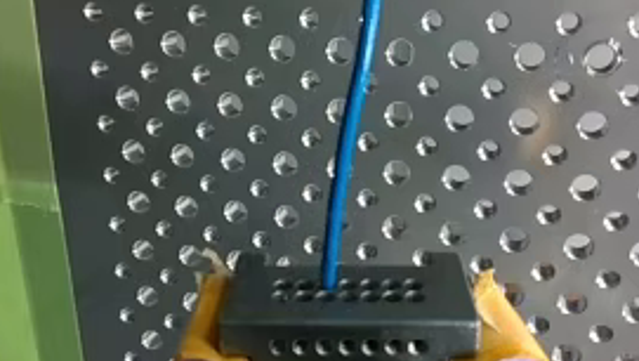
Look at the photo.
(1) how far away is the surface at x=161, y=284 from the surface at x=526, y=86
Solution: Approximately 0.158 m.
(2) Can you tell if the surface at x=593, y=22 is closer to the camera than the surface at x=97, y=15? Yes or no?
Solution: Yes.
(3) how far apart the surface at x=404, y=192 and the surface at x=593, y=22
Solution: Roughly 0.079 m.
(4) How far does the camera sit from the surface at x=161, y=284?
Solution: That's 0.282 m.
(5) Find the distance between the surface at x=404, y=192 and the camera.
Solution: Looks like 0.240 m.
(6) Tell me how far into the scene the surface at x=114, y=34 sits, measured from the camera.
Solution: Approximately 0.254 m.
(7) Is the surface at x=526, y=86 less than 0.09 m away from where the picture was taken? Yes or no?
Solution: No.
